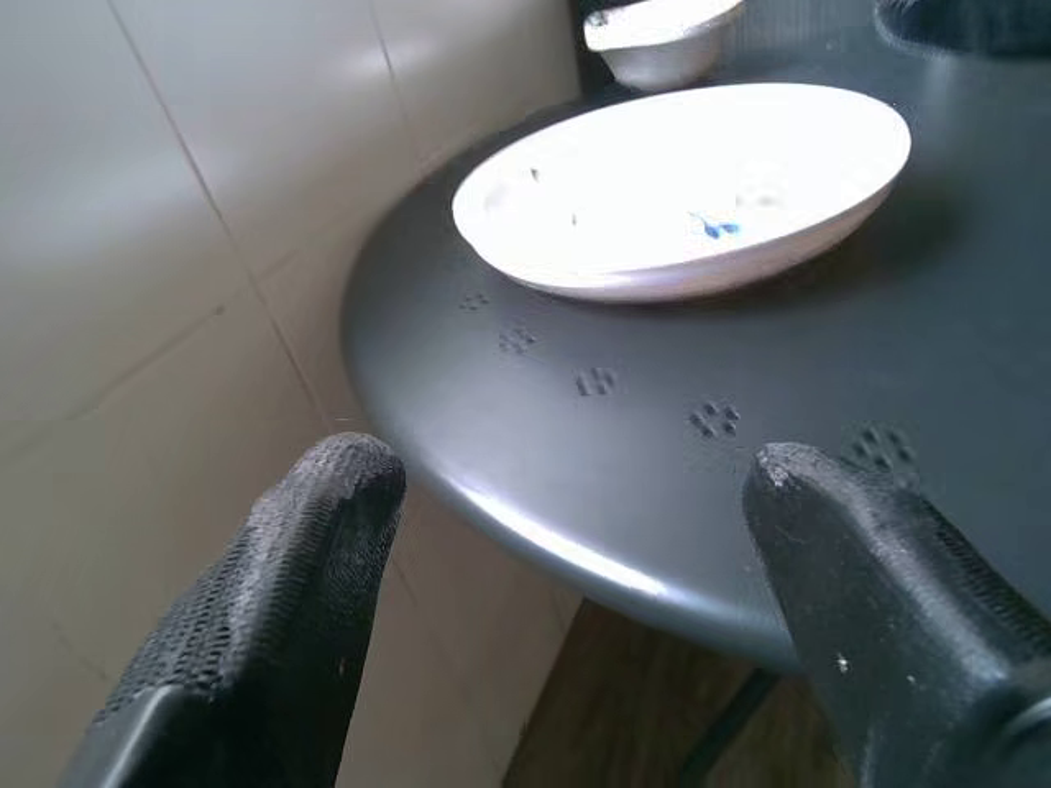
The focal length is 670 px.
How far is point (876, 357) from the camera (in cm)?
25.0
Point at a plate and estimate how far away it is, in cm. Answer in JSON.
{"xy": [690, 183], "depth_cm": 38.9}
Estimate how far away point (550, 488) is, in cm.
24.3
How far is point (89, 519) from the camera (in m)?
0.349
